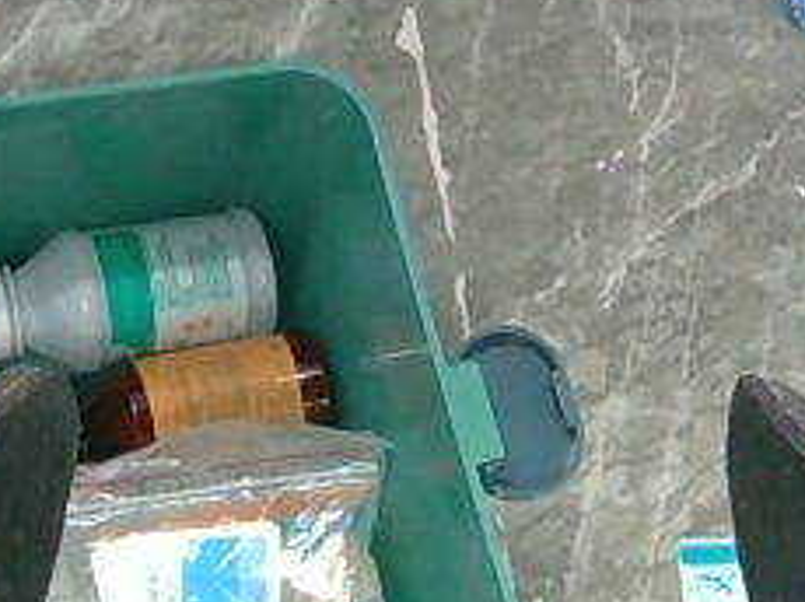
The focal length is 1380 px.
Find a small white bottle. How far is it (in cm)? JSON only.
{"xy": [110, 295], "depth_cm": 42.4}
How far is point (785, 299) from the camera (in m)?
0.560
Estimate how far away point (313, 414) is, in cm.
43.2
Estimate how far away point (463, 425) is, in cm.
36.0
